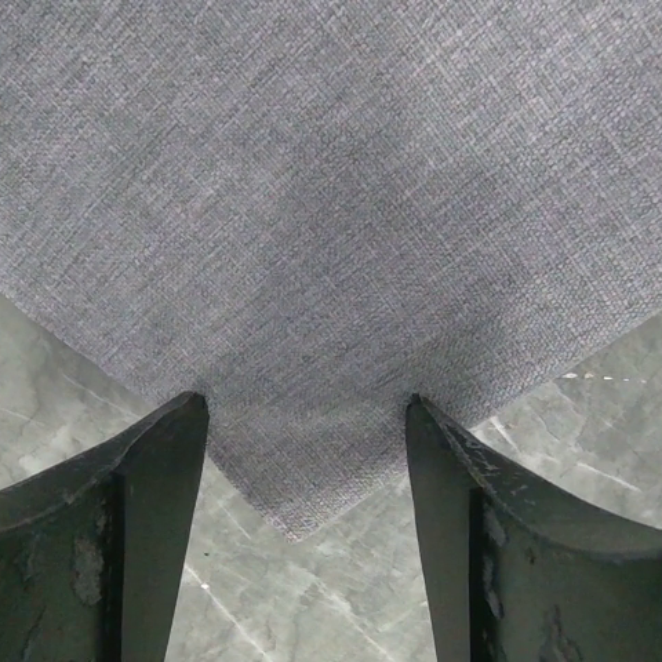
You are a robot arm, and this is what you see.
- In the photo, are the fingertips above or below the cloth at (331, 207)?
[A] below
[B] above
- [A]
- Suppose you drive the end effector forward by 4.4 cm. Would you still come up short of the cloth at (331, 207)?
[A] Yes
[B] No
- [B]
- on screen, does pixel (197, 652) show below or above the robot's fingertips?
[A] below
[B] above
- [A]
